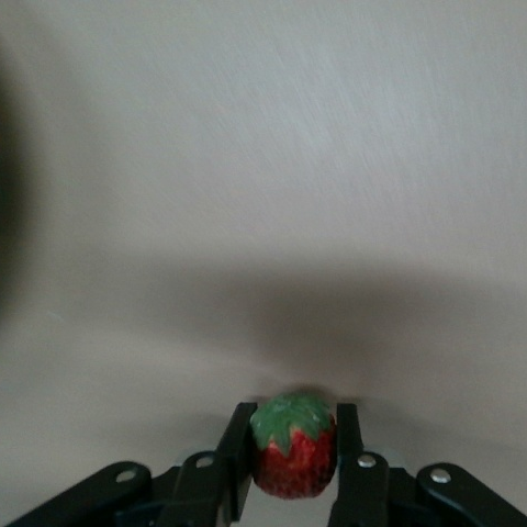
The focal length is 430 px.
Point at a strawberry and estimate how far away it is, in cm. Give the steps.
Location: (292, 425)
Edge pixels: (291, 394), (296, 497)
Apparent size = sqrt((296 - 291)**2 + (497 - 394)**2) = 103 px
Real size ~ 3.2 cm
Distance from the camera = focal length * real size / apparent size = 430 * 3.2 / 103 = 13.4 cm
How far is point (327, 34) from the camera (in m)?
0.146
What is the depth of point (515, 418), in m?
0.162
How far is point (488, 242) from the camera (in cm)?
15.3
